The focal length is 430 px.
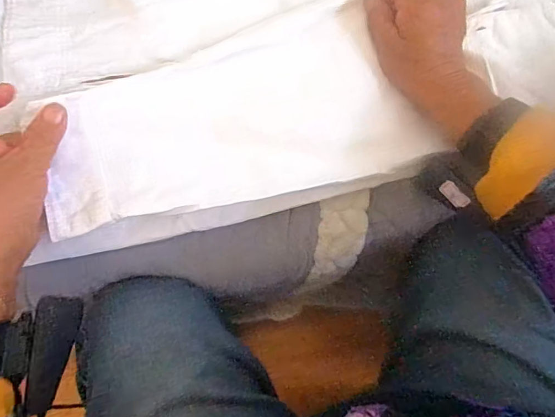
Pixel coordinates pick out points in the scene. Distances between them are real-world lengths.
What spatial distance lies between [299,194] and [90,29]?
0.776ft

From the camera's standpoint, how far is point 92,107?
1.089 feet

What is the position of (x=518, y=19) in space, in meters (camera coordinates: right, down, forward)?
(0.225, -0.177, 0.374)

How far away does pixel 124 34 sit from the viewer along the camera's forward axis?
364 mm

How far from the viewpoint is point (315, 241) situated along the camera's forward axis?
14.61 inches

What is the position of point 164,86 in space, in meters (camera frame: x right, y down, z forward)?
(-0.093, -0.102, 0.343)

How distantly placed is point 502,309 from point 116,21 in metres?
0.408

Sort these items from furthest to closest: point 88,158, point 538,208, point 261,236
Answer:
point 261,236, point 88,158, point 538,208

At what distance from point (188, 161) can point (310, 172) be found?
0.101m

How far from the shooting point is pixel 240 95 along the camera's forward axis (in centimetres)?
35.5

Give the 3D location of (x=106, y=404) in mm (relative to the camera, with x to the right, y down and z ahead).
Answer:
(-123, 137, 328)

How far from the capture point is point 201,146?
13.79 inches

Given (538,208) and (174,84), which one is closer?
(538,208)

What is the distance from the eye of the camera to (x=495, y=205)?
0.296 metres

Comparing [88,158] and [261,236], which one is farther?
[261,236]

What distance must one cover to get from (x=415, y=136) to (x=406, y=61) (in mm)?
63

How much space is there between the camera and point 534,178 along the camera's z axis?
0.272m

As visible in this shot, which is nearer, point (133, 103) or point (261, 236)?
point (133, 103)

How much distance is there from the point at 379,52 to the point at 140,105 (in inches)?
8.13

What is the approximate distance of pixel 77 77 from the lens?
35.9cm

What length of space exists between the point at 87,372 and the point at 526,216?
334mm

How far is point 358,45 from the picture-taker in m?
0.362

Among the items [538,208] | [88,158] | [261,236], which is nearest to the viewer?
[538,208]
